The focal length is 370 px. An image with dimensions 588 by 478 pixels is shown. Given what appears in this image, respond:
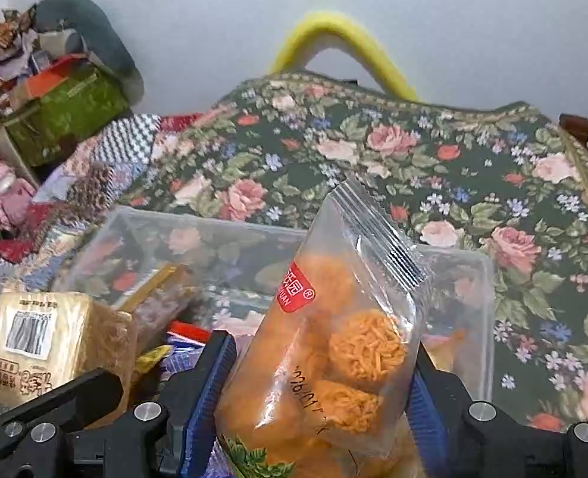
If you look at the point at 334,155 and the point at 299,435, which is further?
the point at 334,155

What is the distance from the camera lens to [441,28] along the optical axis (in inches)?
40.34

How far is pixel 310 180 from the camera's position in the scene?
0.370 metres

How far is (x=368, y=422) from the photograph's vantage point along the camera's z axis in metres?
0.078

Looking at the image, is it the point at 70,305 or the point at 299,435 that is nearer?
the point at 299,435

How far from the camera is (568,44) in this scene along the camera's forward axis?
87.6 cm

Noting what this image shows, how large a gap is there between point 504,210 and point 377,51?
1051 millimetres

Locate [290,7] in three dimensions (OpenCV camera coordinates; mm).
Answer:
(-23, -820, 1118)

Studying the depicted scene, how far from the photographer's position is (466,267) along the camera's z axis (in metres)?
0.180

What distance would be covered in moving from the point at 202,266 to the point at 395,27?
1.171 metres

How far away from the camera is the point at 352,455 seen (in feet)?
0.260

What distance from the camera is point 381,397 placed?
0.081 m

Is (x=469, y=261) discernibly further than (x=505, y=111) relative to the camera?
No

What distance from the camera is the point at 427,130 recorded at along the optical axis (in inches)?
18.12

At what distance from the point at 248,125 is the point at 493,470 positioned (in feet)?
1.527

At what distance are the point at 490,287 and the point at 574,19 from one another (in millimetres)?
1310

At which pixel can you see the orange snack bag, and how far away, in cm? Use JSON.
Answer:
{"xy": [323, 364], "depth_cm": 8.4}

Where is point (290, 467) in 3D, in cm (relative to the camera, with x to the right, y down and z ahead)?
(-0.1, 5.3, 7.4)
